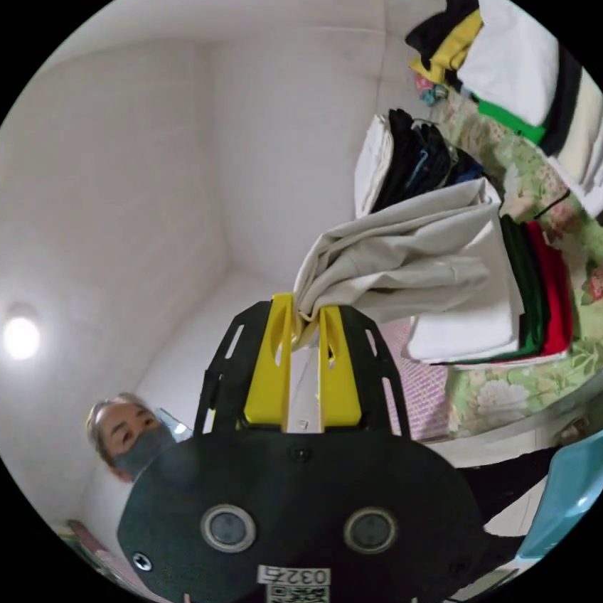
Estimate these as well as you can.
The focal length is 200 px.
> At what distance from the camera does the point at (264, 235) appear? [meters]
2.404 m
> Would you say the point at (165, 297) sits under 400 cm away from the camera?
Yes
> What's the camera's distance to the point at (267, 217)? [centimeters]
217.1 cm
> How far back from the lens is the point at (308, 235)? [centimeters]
215.0 cm
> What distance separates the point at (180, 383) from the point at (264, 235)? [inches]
81.5 in
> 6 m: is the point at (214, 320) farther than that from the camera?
No
